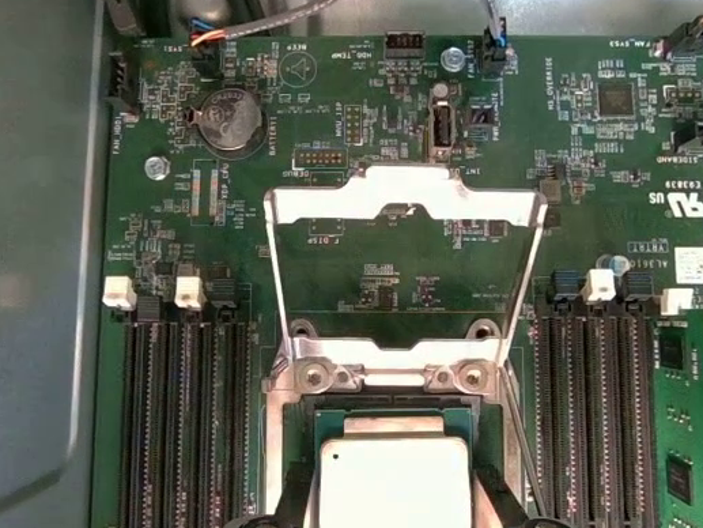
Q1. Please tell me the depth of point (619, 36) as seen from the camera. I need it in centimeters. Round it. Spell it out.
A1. Seventeen centimetres

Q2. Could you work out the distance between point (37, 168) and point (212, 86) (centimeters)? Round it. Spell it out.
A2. Six centimetres

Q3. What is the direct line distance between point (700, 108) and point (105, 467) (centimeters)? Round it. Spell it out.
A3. Twenty-two centimetres

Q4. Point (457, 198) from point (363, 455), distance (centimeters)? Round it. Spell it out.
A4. Seven centimetres

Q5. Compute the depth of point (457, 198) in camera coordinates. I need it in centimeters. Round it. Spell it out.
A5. Twelve centimetres

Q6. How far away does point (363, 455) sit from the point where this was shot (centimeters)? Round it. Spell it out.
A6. Fourteen centimetres

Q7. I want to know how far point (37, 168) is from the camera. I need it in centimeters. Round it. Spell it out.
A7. Fourteen centimetres

